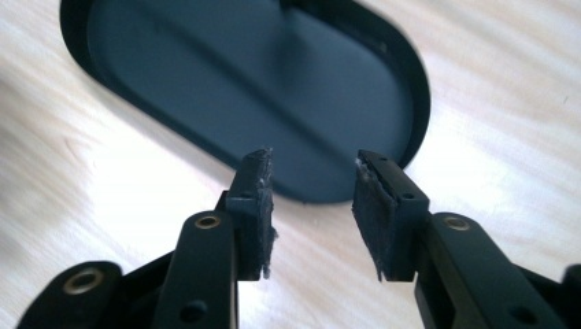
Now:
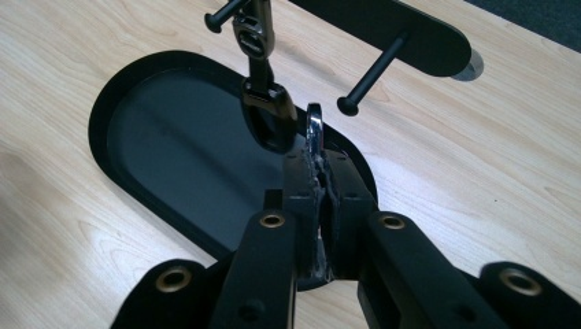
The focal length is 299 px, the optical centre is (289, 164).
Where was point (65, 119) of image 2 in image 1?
[31, 18]
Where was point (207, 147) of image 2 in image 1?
[212, 45]
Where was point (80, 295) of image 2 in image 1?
[77, 220]
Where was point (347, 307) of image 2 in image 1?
hidden
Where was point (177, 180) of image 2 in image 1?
[178, 86]
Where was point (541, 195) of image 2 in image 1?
out of view
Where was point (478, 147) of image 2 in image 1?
[549, 34]
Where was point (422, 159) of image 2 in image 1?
[477, 52]
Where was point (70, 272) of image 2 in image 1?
[62, 195]
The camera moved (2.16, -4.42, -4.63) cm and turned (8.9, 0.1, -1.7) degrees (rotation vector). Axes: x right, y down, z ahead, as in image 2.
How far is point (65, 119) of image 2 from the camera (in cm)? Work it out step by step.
In image 1: (31, 18)
Lens distortion: small
Corrected for the turn = (31, 18) rotated by (-8.9, -0.1, 1.7) degrees = (50, 65)
Parallax in y = 65 − 119 = -54 px
Pixels from centre = 65 − 164 = -99 px
Depth = (focal length × move down − pixels from centre × move ahead) ÷ parallax = (299 × (-4.42) − (-99) × (-4.63)) ÷ (-54) = (-1321.58 − 458.37) ÷ (-54) = -1779.95 ÷ (-54) = 33.0 cm
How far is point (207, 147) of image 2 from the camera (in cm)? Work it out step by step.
In image 1: (212, 45)
Lens distortion: small
Corrected for the turn = (212, 45) rotated by (-8.9, -0.1, 1.7) degrees = (218, 94)
Parallax in y = 94 − 147 = -53 px
Pixels from centre = 94 − 164 = -70 px
Depth = (focal length × move down − pixels from centre × move ahead) ÷ parallax = (299 × (-4.42) − (-70) × (-4.63)) ÷ (-53) = (-1321.58 − 324.1) ÷ (-53) = -1645.68 ÷ (-53) = 31.1 cm
